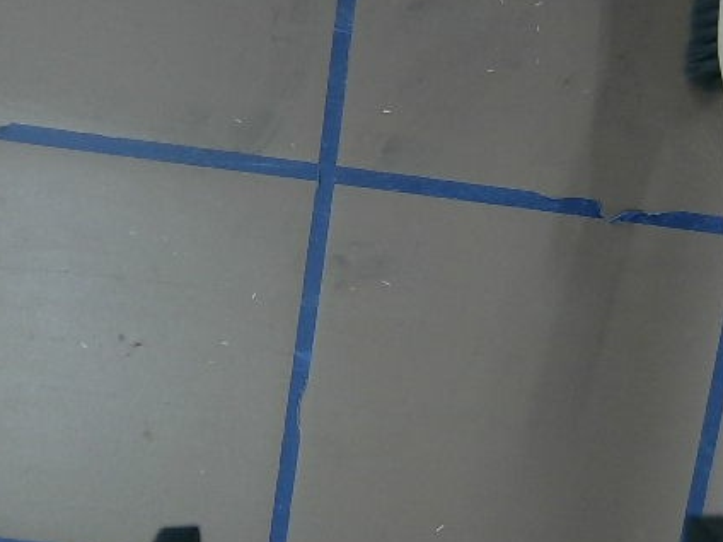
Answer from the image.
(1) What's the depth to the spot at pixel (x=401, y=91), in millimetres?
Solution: 429
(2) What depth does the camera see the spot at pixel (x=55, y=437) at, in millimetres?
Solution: 459
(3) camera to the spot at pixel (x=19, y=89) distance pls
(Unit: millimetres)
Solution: 430
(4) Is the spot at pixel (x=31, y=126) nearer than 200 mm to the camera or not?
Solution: no
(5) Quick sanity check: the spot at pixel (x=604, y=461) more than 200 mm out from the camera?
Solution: yes
